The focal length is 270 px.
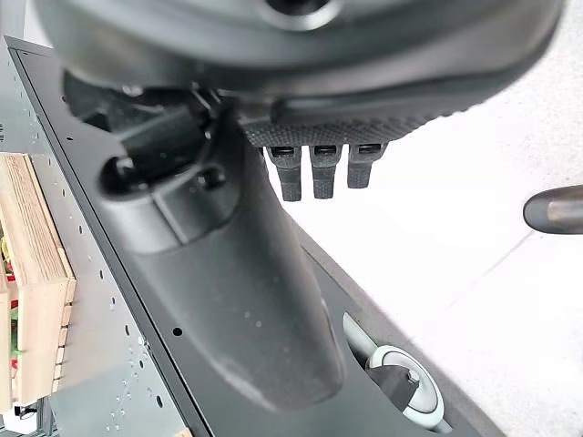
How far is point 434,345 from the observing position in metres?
0.490

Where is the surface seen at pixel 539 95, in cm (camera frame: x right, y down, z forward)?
(34.0, -18.1, 37.2)

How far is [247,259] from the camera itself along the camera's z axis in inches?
2.49

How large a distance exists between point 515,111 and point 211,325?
50.8 cm

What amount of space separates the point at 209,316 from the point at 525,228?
19.52 inches

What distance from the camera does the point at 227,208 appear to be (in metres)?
0.058

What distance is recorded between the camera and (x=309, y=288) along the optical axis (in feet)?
0.263

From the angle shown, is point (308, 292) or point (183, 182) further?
point (308, 292)

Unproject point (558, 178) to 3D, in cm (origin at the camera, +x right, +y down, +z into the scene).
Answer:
(36.5, -6.7, 37.3)

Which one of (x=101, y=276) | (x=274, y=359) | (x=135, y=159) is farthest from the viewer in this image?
(x=101, y=276)

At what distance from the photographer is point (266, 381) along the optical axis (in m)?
0.075

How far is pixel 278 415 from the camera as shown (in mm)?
322

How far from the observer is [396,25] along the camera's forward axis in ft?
0.131

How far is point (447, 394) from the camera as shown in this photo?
0.480 metres

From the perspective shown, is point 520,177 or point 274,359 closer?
point 274,359

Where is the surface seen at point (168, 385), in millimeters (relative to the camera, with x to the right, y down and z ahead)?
(-130, 167, 294)

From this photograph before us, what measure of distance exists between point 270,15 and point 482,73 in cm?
3.9

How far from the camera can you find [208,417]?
0.287 metres

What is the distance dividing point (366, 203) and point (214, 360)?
0.515m

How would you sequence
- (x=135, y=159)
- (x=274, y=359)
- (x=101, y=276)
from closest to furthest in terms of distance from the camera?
(x=135, y=159) < (x=274, y=359) < (x=101, y=276)

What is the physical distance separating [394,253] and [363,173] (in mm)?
427

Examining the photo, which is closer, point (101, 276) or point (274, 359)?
point (274, 359)

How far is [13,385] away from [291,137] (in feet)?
2.075
